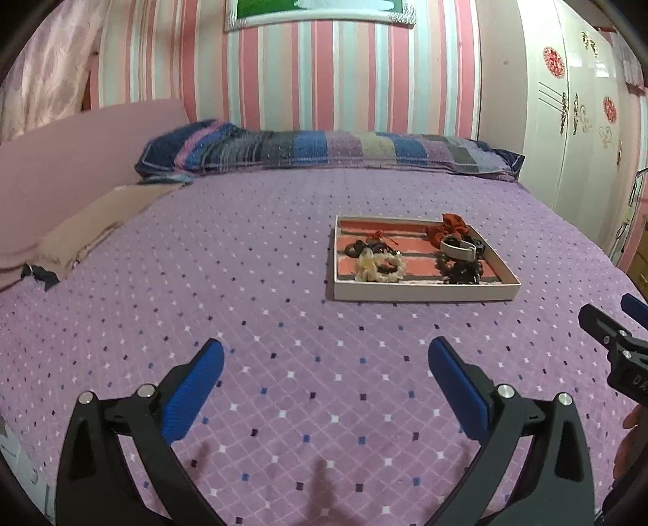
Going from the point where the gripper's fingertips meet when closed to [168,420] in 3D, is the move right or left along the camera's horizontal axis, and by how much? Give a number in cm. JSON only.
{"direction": "left", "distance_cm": 4.9}

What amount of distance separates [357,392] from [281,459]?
0.110 m

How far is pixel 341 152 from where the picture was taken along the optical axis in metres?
1.098

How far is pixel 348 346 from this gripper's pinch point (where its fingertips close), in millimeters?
183

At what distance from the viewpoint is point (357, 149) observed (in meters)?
1.098

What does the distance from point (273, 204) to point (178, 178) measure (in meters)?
0.724

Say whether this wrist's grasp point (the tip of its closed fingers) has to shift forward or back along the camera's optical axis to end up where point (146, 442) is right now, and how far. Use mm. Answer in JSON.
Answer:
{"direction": "back", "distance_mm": 90}

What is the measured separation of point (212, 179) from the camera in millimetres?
1042

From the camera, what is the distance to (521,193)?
0.948 m

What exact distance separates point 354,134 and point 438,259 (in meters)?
1.135

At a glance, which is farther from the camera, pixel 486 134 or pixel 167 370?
pixel 486 134

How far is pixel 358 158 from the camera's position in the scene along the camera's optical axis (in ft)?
3.599

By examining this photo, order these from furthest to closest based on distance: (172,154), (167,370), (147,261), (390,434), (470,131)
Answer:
(470,131), (172,154), (147,261), (167,370), (390,434)

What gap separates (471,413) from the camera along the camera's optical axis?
0.206ft

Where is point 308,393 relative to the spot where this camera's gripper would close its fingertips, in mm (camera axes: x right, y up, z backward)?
(-17, -103, -113)

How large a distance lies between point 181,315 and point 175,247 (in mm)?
255

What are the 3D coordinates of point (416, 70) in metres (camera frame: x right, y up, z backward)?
(0.653, 1.395, -1.282)

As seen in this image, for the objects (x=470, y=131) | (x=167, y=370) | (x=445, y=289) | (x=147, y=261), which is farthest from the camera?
(x=470, y=131)

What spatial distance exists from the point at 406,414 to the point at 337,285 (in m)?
0.200

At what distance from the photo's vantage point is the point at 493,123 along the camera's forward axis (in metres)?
1.228

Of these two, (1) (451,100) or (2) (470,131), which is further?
(2) (470,131)

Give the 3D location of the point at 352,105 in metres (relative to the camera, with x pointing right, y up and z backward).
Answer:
(0.195, 1.128, -1.493)

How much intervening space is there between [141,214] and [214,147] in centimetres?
64.5

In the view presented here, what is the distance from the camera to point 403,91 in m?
1.395

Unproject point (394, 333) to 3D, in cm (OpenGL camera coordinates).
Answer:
(9.3, -8.9, -31.3)

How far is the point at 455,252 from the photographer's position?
1.393 ft

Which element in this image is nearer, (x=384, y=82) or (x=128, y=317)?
(x=128, y=317)
